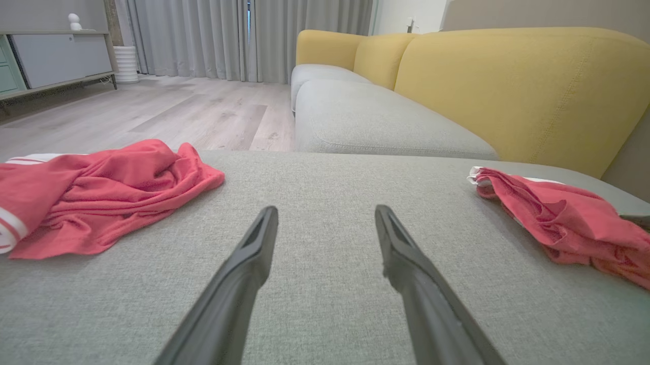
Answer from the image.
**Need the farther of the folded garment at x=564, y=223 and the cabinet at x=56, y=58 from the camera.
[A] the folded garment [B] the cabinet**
B

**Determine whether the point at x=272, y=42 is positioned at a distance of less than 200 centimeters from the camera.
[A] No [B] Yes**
A

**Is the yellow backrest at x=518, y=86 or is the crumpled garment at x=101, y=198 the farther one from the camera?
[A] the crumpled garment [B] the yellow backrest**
B

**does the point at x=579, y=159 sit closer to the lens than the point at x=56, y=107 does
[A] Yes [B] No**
A

